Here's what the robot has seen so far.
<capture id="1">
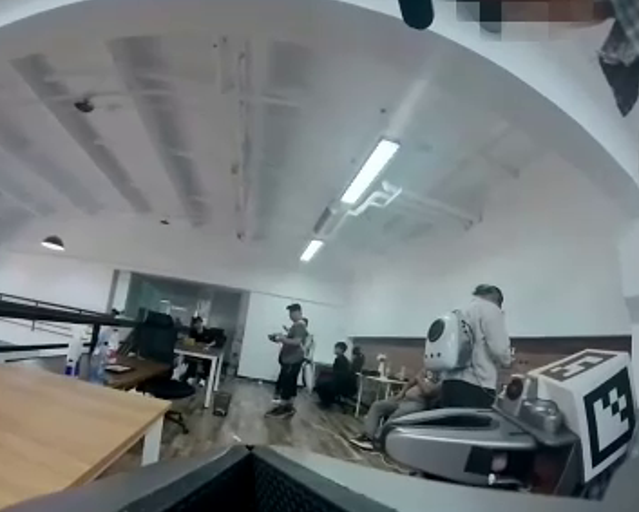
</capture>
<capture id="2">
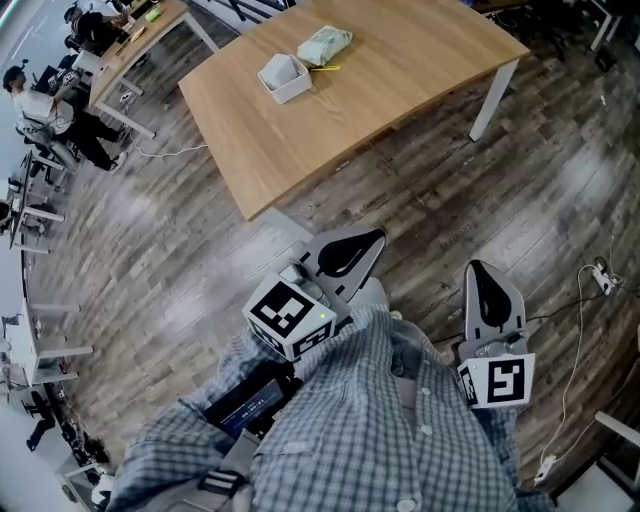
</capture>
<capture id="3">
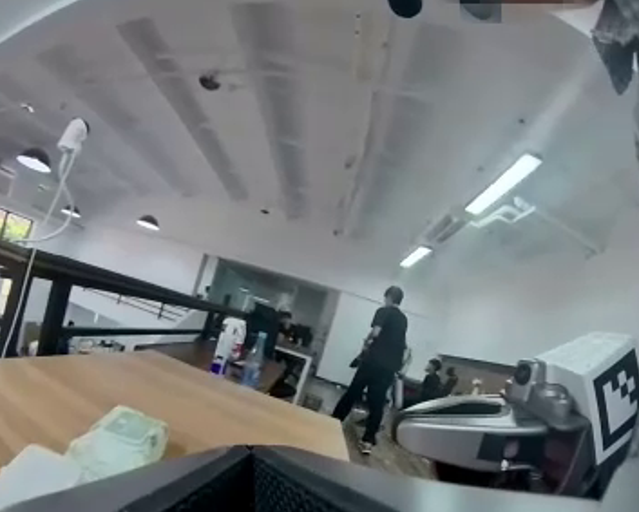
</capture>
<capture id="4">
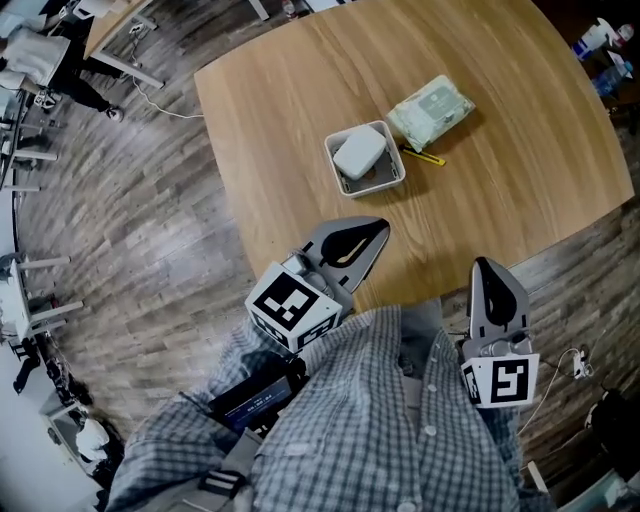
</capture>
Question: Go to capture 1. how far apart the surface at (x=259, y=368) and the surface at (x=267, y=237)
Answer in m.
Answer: ~2.81 m

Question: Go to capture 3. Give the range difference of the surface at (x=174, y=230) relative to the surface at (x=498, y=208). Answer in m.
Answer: Roughly 2.71 m farther from the camera.

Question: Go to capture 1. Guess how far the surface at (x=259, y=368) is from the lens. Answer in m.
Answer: 5.20 m.

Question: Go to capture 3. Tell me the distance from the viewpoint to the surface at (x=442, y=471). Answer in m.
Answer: It's 0.17 m away.

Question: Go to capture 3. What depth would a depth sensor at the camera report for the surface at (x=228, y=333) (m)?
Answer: Close to 0.97 m.

